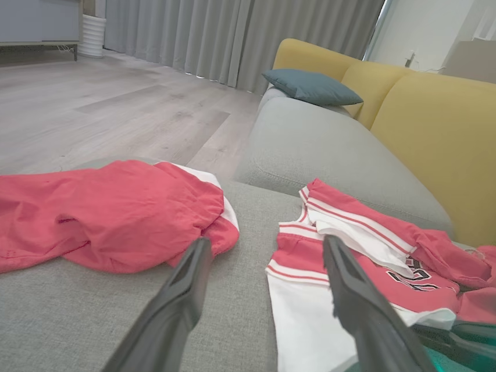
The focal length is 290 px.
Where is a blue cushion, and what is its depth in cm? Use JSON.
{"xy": [312, 86], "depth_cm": 160.2}
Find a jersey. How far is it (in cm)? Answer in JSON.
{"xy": [389, 284], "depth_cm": 30.5}
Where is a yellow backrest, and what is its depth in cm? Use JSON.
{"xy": [475, 150], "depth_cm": 75.8}
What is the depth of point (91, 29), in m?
2.58
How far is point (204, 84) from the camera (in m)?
3.10
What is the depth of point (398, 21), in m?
2.47
